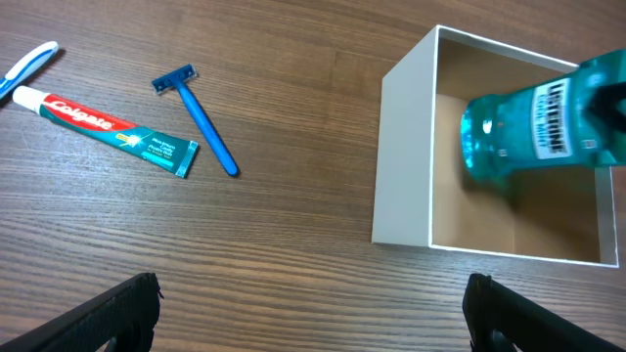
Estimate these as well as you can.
If a pan meant to centre the toothpaste tube at (163, 150) went the right way but far too far, which edge of the view would the toothpaste tube at (163, 150) drift toward, left or right? right
Looking through the camera, which side of the Listerine bottle at (551, 125) does the blue razor at (172, 81) sit on, left or right? left
If the Listerine bottle at (551, 125) had to be moved to sit on the centre marker, should it go left or right? left
